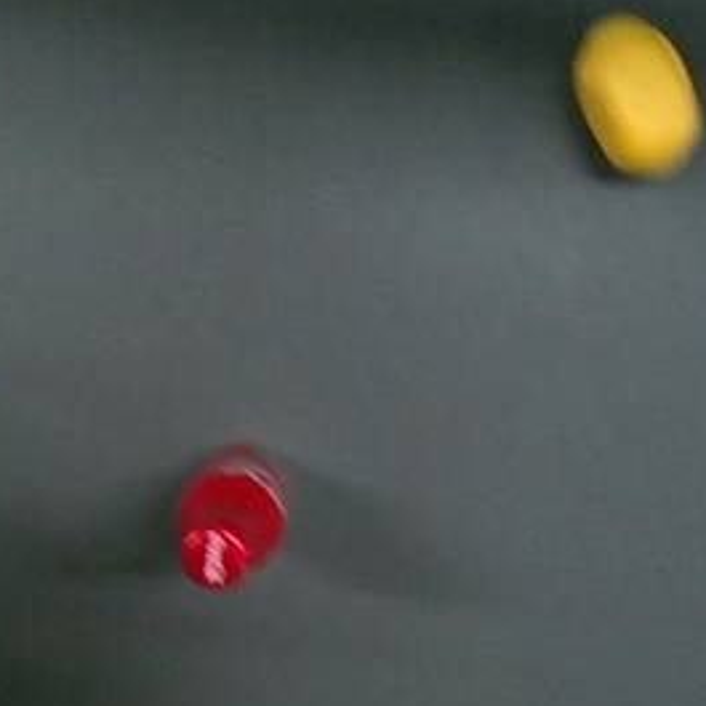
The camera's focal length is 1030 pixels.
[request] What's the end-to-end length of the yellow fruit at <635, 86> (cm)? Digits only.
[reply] 8.7
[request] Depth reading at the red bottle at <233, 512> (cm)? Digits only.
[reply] 45.8
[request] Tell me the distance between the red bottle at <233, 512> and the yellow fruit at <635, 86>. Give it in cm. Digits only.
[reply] 30.4
